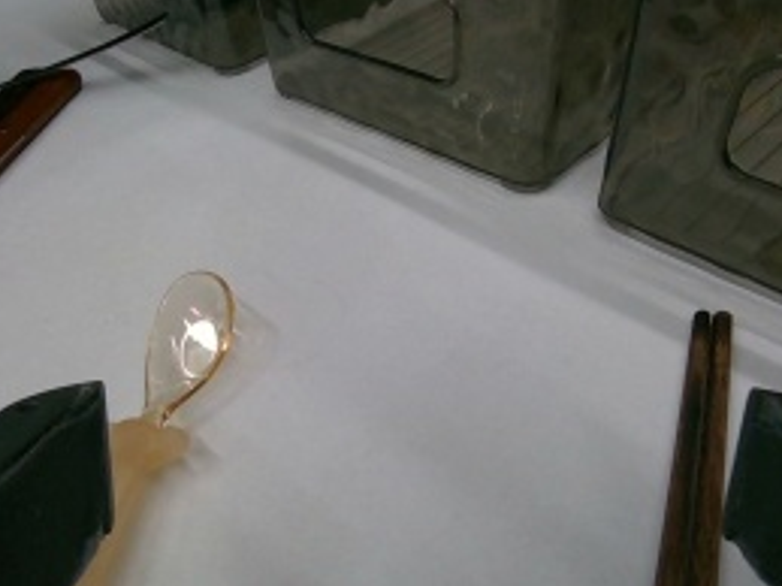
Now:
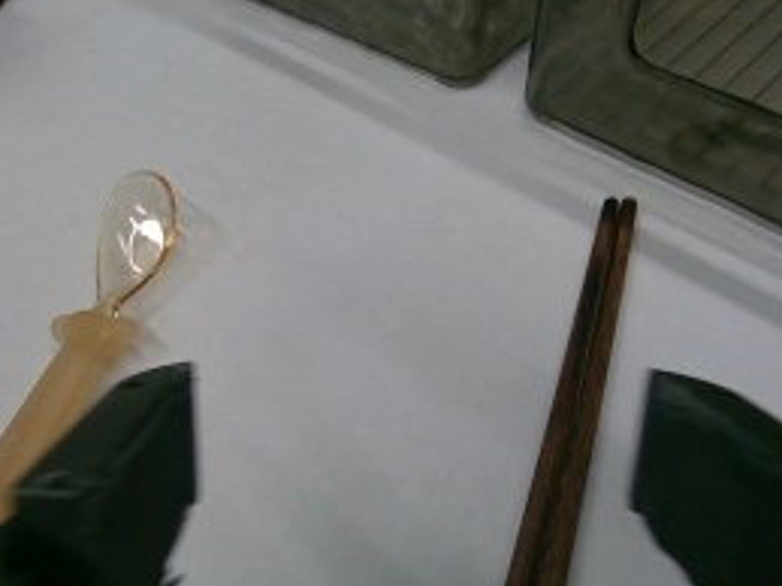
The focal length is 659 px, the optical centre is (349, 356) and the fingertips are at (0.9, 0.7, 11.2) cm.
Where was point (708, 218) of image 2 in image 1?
out of view
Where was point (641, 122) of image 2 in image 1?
[727, 230]
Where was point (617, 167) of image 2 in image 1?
[704, 278]
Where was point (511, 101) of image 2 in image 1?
[583, 207]
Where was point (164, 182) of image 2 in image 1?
[222, 283]
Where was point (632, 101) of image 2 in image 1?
[716, 208]
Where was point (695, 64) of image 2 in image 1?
[780, 170]
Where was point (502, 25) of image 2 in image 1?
[572, 131]
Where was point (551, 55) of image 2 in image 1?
[626, 162]
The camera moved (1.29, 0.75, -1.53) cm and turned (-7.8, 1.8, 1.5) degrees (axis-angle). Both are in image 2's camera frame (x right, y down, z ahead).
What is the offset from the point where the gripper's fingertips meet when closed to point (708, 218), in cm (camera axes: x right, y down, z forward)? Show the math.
In image 1: out of view, so can't triangulate
Depth by eye ≈ 19.0 cm
Right of the camera = (x - centre x) × depth / focal length = (708 - 349) × 19.0 / 659 = 10.4 cm
Down from the camera = (y - centre y) × depth / focal length = (218 - 356) × 19.0 / 659 = -4.0 cm
From the fingertips = (right, down, depth) - fingertips = (10.4, -4.0, 19.0) - (0.9, 0.7, 11.2) = (9.5, -4.7, 7.8) cm
If I closed now, would that point be between the fingertips? no
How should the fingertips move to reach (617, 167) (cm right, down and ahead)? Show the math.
In image 1: (704, 278)
Lens distortion: small
Without the rotation = (704, 278) rotated by (7.8, -1.8, -1.5) degrees = (683, 178)
Disparity in x = 683 - 617 = 66 px
Pixels from centre = 683 - 349 = 334 px
Depth = (focal length × move right - pixels from centre × move ahead) / disparity = (659 × 1.29 - 334 × (-1.53)) / 66 = (850.11 - (-511.02)) / 66 = 1361.13 / 66 = 20.6 cm
Right of the camera = (x - centre x) × depth / focal length = (617 - 349) × 20.6 / 659 = 8.4 cm
Down from the camera = (y - centre y) × depth / focal length = (167 - 356) × 20.6 / 659 = -5.9 cm
From the fingertips = (right, down, depth) - fingertips = (8.4, -5.9, 20.6) - (0.9, 0.7, 11.2) = (7.5, -6.6, 9.4) cm
If I closed now, would that point be between the fingertips? no
